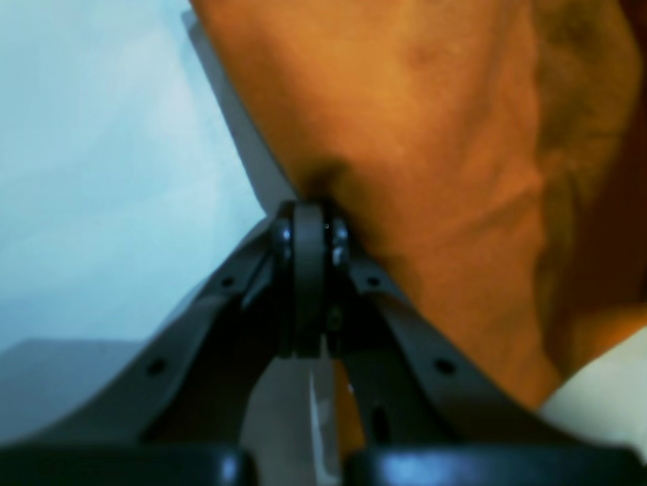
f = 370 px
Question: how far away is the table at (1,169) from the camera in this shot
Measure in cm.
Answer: approximately 9.5 centimetres

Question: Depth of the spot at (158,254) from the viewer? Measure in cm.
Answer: approximately 10.7 centimetres

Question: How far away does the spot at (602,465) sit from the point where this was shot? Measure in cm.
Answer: approximately 3.9 centimetres

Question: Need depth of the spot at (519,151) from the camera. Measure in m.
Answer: approximately 0.157 metres

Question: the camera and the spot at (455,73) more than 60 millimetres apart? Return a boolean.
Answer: true

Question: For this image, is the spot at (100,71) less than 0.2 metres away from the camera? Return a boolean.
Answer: true

